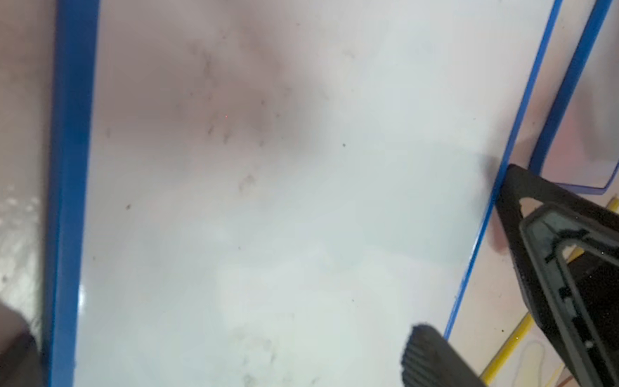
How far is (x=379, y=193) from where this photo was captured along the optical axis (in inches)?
6.66

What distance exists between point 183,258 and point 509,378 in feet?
1.341

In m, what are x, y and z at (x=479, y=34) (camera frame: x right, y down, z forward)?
(0.058, -0.053, 0.174)

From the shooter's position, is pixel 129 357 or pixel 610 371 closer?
pixel 129 357

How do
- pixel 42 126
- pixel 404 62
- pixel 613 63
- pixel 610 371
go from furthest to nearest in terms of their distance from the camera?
pixel 613 63, pixel 610 371, pixel 404 62, pixel 42 126

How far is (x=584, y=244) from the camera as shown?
0.719 ft

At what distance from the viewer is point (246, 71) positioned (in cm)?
10.3

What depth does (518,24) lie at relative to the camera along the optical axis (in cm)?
19.7

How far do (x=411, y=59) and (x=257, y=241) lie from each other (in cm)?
6.9

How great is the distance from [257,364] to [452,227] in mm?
116

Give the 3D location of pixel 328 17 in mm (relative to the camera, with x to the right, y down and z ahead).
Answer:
(5, -41, 114)

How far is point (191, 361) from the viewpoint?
13.5 cm

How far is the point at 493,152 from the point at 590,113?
0.139 metres

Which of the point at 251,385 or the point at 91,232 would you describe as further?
the point at 251,385

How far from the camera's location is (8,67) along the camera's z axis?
2.58 inches

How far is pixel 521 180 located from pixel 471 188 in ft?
0.124

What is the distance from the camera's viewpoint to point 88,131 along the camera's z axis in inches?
3.20

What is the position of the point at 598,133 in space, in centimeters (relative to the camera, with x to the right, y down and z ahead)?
(19.2, -4.4, 37.1)

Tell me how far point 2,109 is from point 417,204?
0.514 feet

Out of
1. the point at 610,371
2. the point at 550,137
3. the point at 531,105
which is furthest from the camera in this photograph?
the point at 550,137

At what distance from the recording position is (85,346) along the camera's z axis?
104 mm

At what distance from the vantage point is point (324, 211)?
0.493 feet

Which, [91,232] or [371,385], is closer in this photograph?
[91,232]
